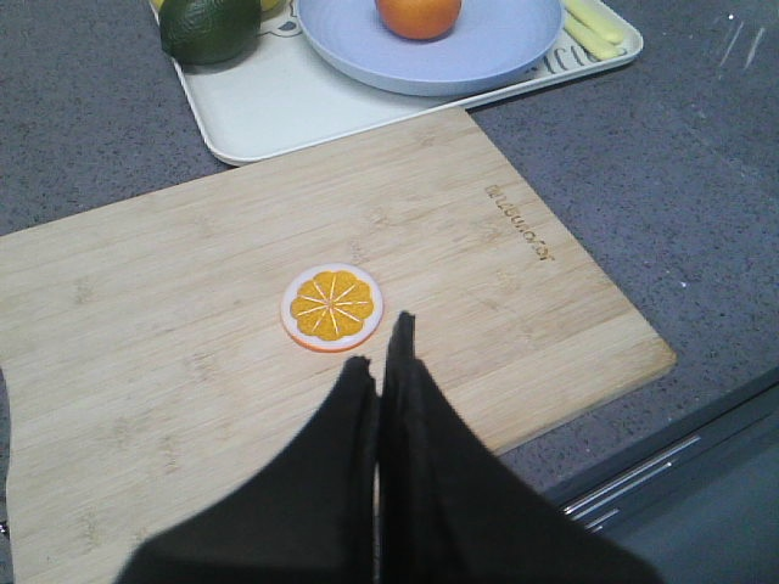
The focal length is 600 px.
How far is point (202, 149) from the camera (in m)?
0.436
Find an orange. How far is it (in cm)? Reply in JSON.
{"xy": [407, 23], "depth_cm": 49.7}
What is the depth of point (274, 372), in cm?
31.0
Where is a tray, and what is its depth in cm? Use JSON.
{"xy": [274, 104], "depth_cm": 46.8}
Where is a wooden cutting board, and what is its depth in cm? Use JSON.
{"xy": [158, 380], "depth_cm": 30.6}
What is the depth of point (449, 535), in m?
0.063
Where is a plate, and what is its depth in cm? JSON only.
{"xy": [499, 37], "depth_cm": 53.0}
